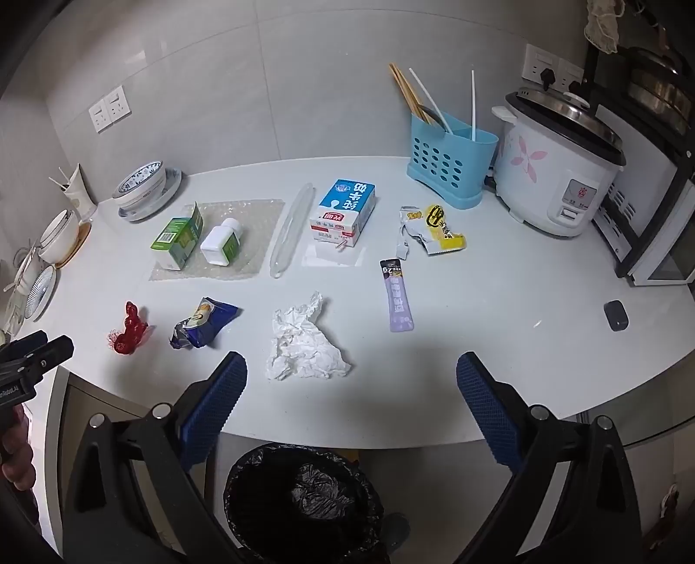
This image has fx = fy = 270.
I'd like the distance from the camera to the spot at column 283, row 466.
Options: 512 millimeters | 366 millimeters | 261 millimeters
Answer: 512 millimeters
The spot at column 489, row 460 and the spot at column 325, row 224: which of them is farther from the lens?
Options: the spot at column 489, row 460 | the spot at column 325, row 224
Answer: the spot at column 489, row 460
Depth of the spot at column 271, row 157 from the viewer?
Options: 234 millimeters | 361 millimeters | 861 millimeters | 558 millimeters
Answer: 558 millimeters
